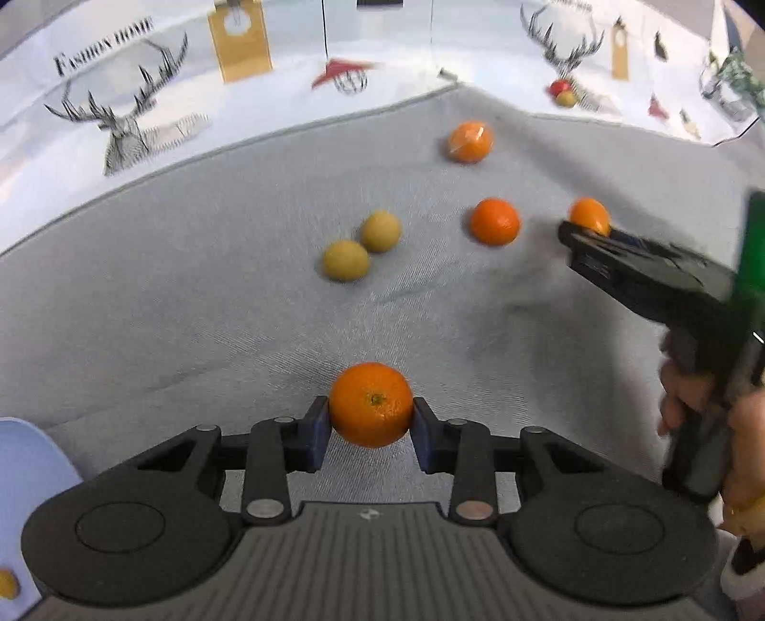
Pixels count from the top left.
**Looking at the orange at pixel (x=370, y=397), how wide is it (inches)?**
Roughly 1.2 in.

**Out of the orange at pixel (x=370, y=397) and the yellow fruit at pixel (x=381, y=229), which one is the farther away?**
the yellow fruit

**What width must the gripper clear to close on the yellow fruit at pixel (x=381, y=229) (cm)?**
2.6 cm, roughly.

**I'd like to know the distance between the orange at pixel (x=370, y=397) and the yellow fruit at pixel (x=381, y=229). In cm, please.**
That's roughly 12.7 cm.

